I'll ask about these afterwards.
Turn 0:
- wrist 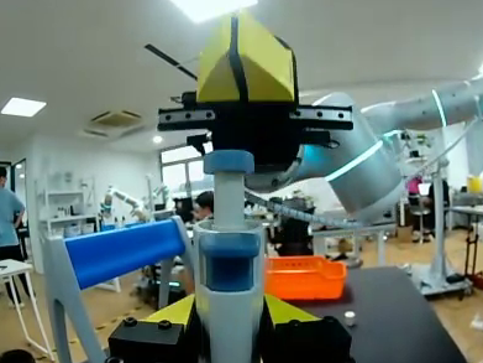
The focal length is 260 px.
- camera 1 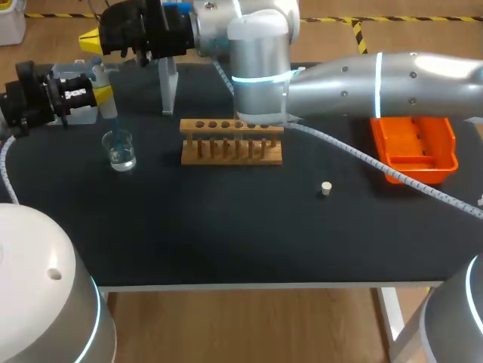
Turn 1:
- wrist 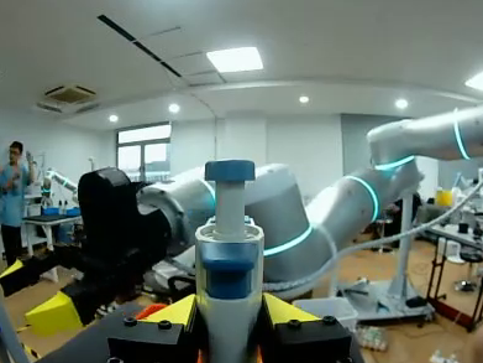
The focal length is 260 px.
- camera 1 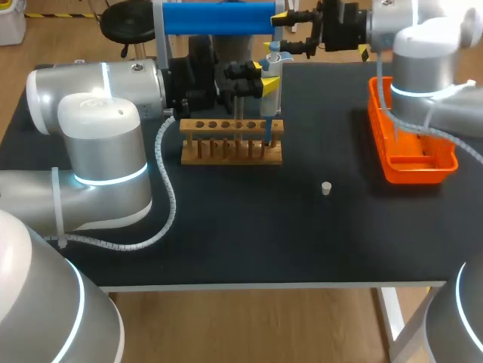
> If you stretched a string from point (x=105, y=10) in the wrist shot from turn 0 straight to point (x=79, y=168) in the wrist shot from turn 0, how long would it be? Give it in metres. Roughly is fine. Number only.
3.7
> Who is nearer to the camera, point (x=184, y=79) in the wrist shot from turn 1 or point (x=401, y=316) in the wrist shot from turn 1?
point (x=401, y=316) in the wrist shot from turn 1
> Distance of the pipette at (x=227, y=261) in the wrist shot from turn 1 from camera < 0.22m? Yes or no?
yes
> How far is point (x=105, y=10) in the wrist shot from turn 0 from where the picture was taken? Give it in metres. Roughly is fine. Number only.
1.6
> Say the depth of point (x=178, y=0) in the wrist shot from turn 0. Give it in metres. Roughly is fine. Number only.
1.6
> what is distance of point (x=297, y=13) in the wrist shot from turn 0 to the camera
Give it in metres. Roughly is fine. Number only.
2.1
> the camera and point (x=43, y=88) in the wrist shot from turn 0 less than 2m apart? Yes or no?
no
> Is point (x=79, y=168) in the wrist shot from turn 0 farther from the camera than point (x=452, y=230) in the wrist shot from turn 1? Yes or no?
yes
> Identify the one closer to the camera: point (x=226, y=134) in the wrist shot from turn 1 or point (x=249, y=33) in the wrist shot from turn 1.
point (x=249, y=33) in the wrist shot from turn 1
